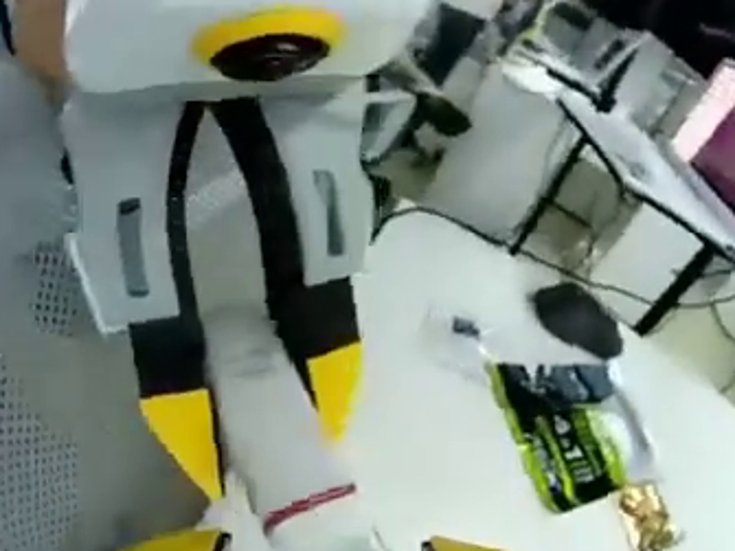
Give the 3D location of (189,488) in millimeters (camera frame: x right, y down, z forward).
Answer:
(-77, 93, 177)

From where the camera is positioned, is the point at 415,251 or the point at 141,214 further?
the point at 415,251

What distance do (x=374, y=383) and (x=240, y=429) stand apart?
0.479ft

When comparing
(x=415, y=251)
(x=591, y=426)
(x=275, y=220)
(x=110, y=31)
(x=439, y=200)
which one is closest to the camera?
(x=110, y=31)

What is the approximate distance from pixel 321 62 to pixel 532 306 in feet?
1.142

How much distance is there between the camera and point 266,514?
10.5 centimetres

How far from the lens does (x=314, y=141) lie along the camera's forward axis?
0.434ft

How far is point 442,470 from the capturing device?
0.758 ft

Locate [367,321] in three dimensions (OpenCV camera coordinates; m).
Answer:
(0.000, 0.030, 0.297)

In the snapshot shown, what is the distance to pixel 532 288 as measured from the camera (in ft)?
1.352

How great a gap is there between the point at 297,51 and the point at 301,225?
6.6cm

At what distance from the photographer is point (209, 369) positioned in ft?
0.440

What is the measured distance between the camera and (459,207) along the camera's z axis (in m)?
1.810

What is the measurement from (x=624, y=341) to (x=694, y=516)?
192mm

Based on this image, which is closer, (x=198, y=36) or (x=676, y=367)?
(x=198, y=36)

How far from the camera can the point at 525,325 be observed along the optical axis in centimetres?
36.4

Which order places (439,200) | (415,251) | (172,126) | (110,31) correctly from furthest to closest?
(439,200) → (415,251) → (172,126) → (110,31)

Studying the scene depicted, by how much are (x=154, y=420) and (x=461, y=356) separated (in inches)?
8.87

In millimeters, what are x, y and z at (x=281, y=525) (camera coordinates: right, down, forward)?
(-20, 62, 102)

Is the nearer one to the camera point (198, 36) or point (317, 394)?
point (198, 36)

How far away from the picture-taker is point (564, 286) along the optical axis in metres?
0.394

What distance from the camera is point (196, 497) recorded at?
176mm

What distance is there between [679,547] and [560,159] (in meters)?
1.508
